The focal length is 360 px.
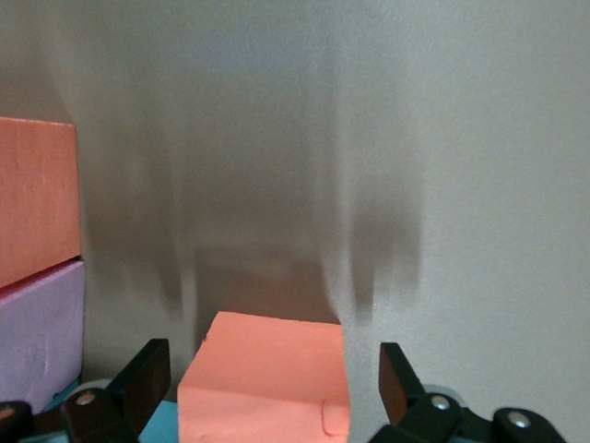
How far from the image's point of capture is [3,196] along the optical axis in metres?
0.13

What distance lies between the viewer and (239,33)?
150mm

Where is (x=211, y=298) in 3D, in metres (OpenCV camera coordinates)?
(-0.042, 0.036, 0.175)

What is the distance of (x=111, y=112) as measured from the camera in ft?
0.52

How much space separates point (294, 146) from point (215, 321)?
8.8 cm

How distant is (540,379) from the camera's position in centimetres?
17.4

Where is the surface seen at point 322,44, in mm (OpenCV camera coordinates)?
(10, -76, 149)

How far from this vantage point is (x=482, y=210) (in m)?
0.16

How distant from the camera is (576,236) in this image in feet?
0.52

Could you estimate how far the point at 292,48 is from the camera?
0.15 m

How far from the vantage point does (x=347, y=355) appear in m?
0.18

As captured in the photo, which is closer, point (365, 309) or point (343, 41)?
point (343, 41)

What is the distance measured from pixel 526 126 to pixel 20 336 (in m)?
0.23

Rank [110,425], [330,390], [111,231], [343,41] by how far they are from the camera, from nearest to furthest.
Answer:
[110,425] < [330,390] < [343,41] < [111,231]

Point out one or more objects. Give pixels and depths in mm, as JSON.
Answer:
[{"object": "orange cube", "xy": [267, 378], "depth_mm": 125}]

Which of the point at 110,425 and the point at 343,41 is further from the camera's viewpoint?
the point at 343,41

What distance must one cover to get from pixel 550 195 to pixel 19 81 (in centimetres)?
24.2

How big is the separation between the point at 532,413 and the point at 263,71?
0.498ft
